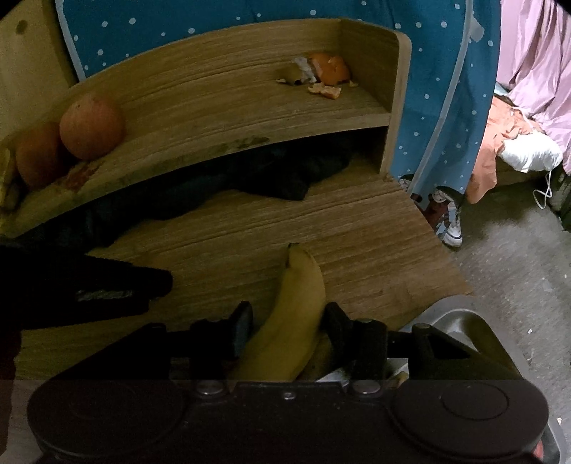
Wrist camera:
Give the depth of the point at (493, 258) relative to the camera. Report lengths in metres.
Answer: It's roughly 0.982 m from the lens.
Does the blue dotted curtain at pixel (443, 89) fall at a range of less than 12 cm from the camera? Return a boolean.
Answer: false
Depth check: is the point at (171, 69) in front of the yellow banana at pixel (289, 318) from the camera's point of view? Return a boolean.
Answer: false
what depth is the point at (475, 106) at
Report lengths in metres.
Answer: The point at (475, 106) sits about 0.242 m away.
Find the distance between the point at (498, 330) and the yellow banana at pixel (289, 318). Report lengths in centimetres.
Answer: It comes to 14.3 cm.
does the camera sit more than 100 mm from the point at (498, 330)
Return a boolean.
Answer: true
